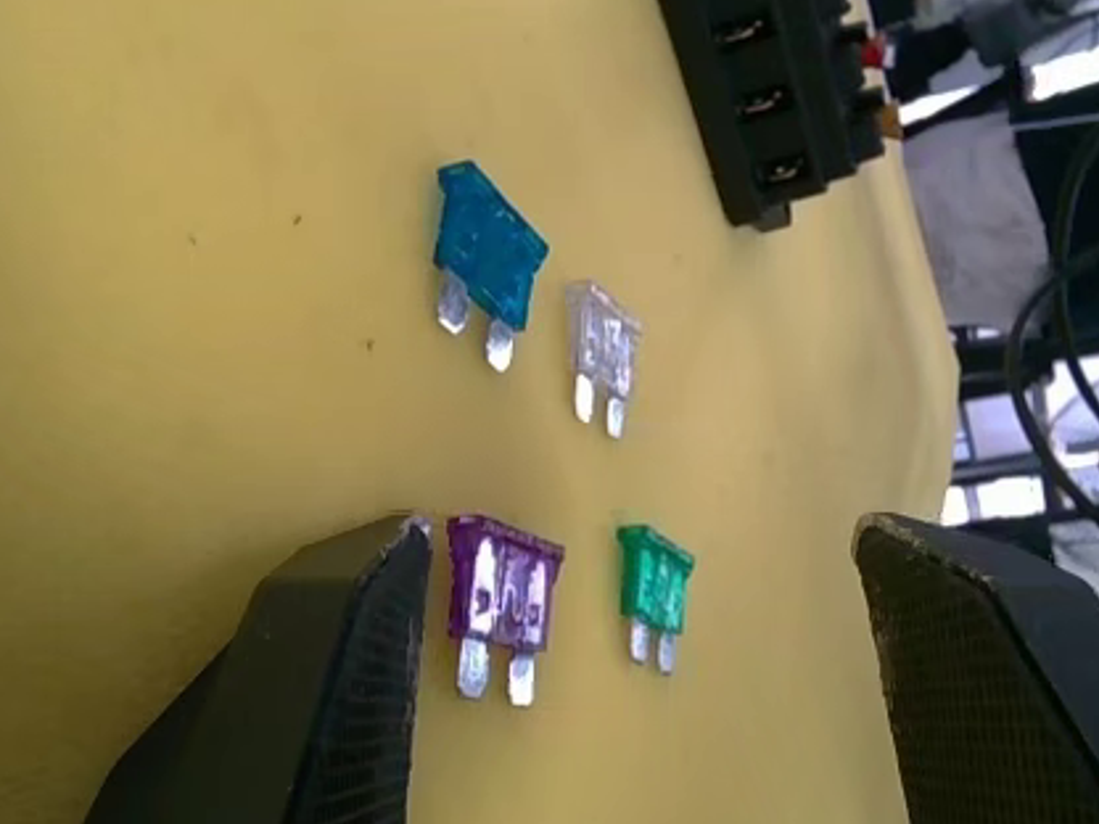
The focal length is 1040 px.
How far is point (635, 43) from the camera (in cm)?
19.1
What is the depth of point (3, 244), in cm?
6.8
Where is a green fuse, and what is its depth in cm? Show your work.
Pixel: (653, 563)
Opposite edges: (654, 532), (663, 672)
Apparent size = √((663 − 654)² + (672 − 532)²) = 140 px
True size ≈ 2.1 cm
Distance = focal length × true size ÷ apparent size = 1040 × 2.1 ÷ 140 = 15.6 cm
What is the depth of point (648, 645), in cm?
14.9
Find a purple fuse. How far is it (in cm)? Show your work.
Pixel: (505, 569)
Opposite edges: (473, 698), (509, 525)
Apparent size = √((509 − 473)² + (698 − 525)²) = 177 px
True size ≈ 1.9 cm
Distance = focal length × true size ÷ apparent size = 1040 × 1.9 ÷ 177 = 11.2 cm
